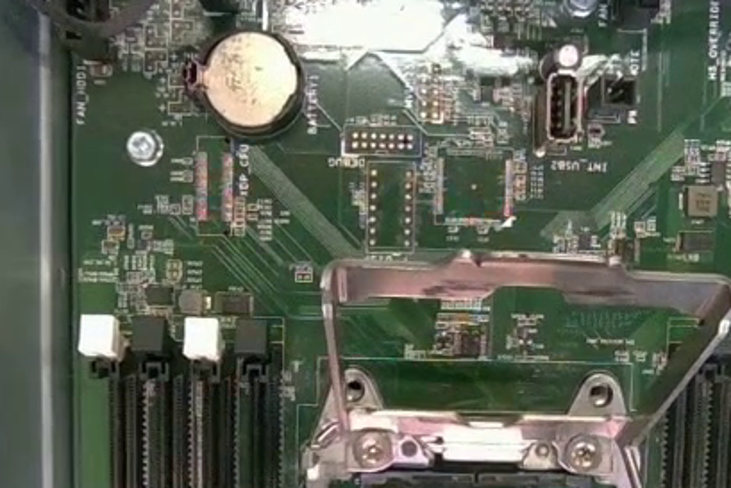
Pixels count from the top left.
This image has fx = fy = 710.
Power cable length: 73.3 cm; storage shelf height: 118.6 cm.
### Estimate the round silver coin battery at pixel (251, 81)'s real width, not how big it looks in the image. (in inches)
0.9

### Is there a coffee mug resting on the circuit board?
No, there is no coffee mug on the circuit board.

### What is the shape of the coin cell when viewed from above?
Round

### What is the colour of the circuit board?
Green

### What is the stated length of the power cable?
73.3 cm

